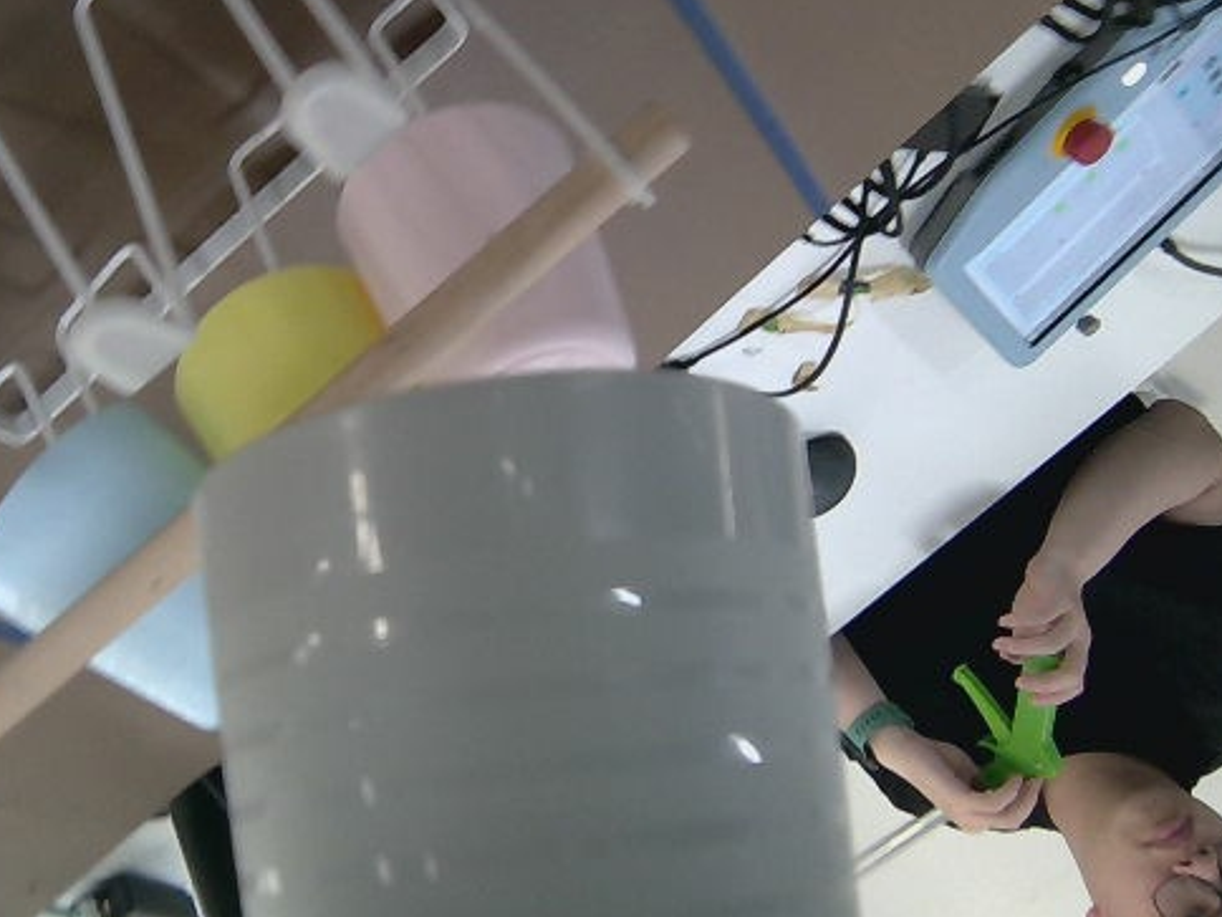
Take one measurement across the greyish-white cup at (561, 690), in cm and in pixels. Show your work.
Physical size ~ 6.4 cm
Opposite edges: (222, 729), (827, 661)
Size in pixels = sqrt((827 - 222)**2 + (729 - 661)**2) = 609 px
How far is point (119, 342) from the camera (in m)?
0.239
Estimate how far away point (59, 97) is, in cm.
37.0
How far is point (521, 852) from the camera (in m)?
0.102
